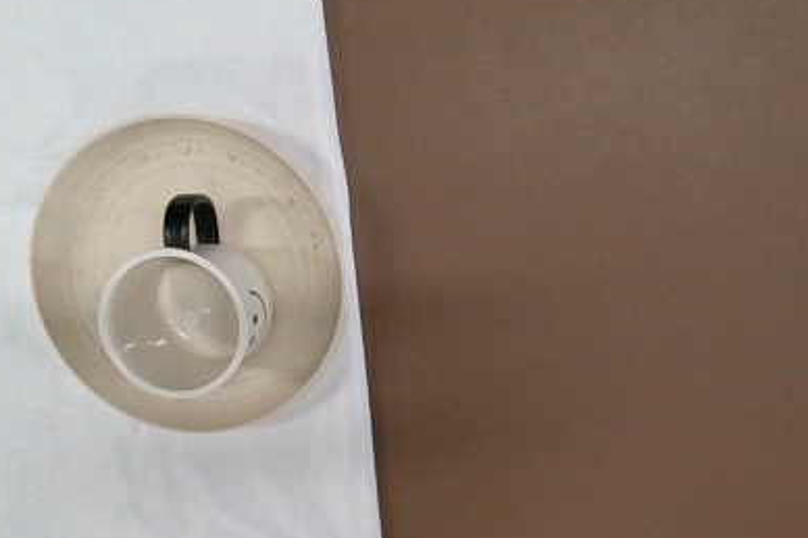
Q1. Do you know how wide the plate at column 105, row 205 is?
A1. about 0.222 metres

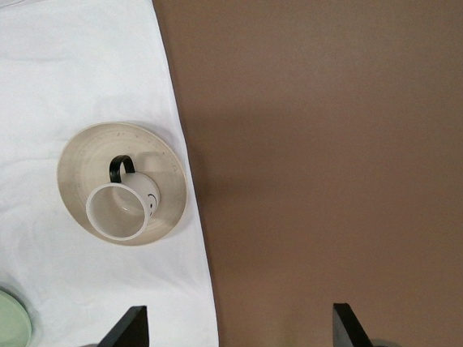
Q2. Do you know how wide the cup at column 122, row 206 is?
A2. about 0.089 metres

